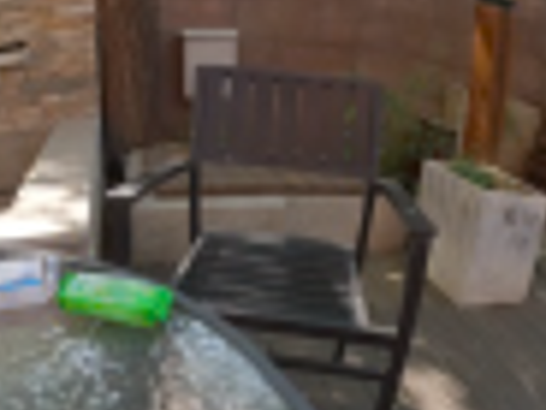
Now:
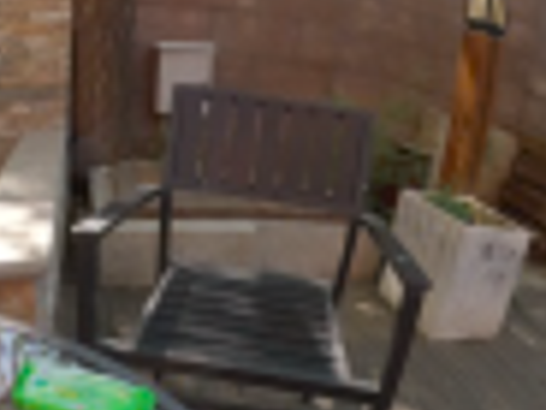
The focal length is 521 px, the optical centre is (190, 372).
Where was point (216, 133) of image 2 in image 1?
[237, 108]
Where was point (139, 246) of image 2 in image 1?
[174, 224]
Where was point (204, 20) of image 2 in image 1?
[227, 7]
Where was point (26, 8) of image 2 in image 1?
[51, 3]
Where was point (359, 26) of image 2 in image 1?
[377, 6]
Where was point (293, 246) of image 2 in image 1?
[323, 219]
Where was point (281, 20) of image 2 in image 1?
[301, 3]
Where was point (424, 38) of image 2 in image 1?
[441, 15]
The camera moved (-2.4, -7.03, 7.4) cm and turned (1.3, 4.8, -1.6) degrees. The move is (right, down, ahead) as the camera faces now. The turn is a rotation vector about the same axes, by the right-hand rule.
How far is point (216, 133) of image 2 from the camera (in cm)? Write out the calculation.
Same point in image 1: (237, 108)
Lens distortion: too large to triangulate
Depth by eye ≈ 112.2 cm
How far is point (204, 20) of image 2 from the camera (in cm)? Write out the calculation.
Same point in image 1: (227, 7)
Lens distortion: too large to triangulate
Depth by eye ≈ 260.3 cm
